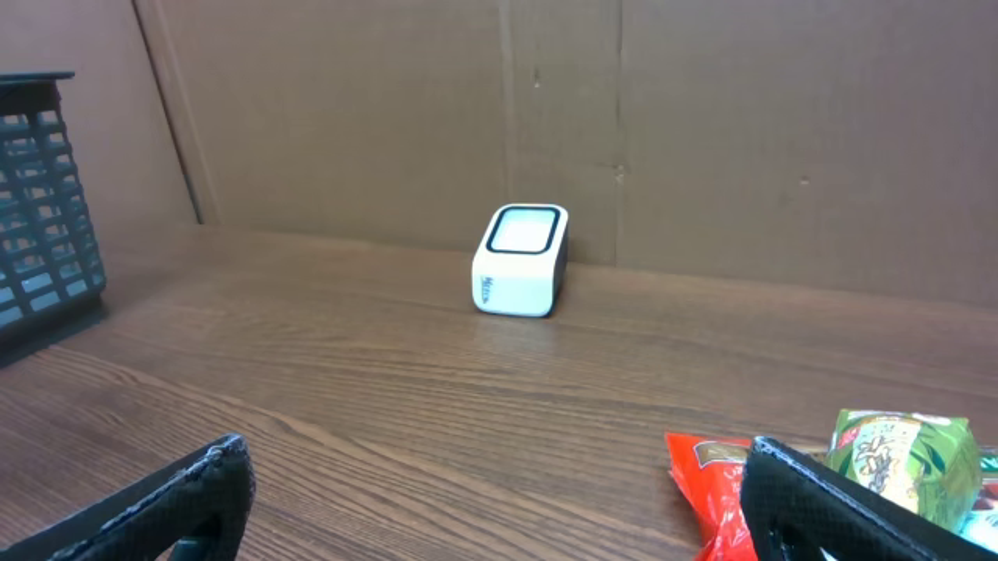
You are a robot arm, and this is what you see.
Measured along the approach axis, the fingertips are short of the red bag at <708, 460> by 148 mm.
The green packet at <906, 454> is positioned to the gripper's right.
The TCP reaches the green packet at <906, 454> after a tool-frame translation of 177 mm to the right, 87 mm down and 94 mm forward.
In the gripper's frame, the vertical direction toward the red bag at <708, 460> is down.
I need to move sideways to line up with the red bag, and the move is 122 mm to the right.
